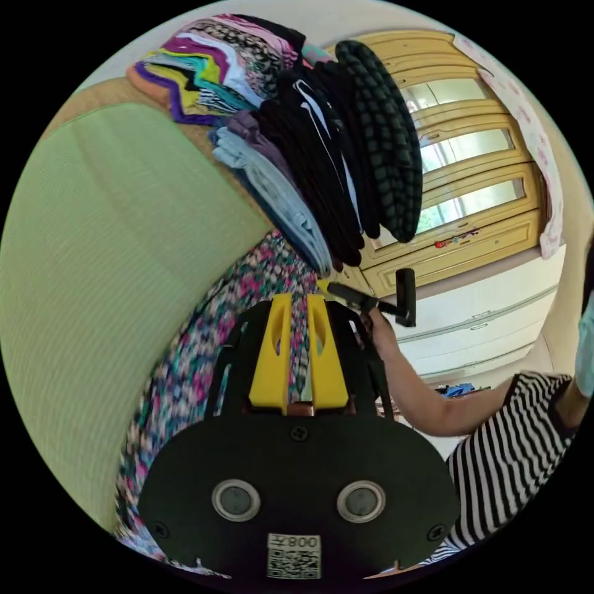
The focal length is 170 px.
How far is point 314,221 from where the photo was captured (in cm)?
33.8

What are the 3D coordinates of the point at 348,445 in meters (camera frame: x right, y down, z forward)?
(0.015, 0.045, 0.042)

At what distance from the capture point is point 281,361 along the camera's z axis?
0.076m

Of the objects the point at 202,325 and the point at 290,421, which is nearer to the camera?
the point at 290,421

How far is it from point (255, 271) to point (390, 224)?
27.2cm

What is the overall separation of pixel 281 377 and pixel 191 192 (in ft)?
0.956

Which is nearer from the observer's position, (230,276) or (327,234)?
(230,276)

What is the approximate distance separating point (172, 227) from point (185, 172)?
0.386 feet

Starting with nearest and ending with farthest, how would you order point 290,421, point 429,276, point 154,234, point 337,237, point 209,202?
point 290,421 < point 154,234 < point 209,202 < point 337,237 < point 429,276

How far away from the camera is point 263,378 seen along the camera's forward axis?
0.227ft

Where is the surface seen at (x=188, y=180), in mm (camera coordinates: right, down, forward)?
(-180, -196, 205)

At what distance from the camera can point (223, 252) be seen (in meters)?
0.237

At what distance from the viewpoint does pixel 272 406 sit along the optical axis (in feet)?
0.199

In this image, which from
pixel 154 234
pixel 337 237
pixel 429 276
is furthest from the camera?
pixel 429 276

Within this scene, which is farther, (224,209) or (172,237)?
(224,209)

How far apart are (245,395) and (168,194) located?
0.909 feet

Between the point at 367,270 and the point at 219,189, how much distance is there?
1.084m

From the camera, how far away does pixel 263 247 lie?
301 mm

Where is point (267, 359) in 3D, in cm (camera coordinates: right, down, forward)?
(-1.5, 2.6, 7.7)

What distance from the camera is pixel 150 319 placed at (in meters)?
0.141

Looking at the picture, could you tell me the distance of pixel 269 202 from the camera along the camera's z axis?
1.019 feet

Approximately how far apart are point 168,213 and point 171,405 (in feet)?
0.763

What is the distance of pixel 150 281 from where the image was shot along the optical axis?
149 millimetres
